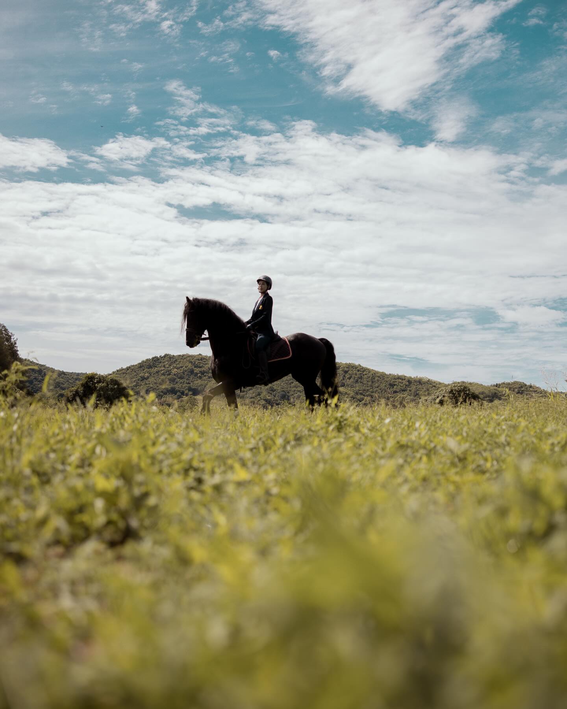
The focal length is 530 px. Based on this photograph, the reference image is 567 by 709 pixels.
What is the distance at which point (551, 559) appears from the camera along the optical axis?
2.21 meters

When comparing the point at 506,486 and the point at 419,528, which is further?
the point at 506,486

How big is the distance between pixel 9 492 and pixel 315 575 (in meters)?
2.68

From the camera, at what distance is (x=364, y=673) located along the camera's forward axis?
138cm

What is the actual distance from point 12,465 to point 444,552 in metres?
3.27

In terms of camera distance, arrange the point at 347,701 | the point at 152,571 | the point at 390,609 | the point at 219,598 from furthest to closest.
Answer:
the point at 152,571, the point at 219,598, the point at 390,609, the point at 347,701

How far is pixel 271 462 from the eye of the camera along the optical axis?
4371 mm

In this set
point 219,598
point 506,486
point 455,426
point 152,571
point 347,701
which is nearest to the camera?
point 347,701

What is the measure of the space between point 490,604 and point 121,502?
2.43m

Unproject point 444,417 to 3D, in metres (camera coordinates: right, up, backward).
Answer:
(2.39, -0.93, -7.93)

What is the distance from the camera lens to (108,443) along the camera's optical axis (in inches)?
143

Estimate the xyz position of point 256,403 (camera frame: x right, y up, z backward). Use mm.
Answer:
(-621, -1155, -12453)

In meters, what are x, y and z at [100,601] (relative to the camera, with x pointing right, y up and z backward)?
(-0.83, -1.12, -2.41)

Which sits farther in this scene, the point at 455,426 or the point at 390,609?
the point at 455,426

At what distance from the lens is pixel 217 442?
4973mm

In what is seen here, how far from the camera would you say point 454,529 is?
2.46m

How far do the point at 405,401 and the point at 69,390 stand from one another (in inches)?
719

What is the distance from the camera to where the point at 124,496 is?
3344 mm

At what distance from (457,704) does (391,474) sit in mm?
2840

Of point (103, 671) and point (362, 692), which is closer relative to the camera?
point (362, 692)

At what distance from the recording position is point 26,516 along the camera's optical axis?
10.2ft

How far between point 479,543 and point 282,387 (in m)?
31.9

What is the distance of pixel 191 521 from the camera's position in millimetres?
3064
